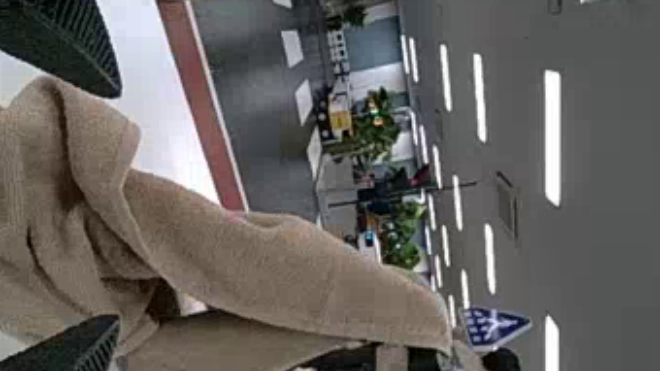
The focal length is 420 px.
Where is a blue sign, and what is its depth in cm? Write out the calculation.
Position in the image: (494, 327)
Edge pixels: (466, 329), (528, 329)
Span in pixels = 528 - 466 = 62 px
True span ≈ 47.5 cm
Depth = focal length × true span / span in pixels = 420 × 47.5 / 62 = 321.8 cm
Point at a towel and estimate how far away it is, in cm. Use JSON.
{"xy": [18, 193], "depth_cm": 27.8}
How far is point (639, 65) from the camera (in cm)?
256.3
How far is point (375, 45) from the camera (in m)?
9.296
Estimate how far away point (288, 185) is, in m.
4.998
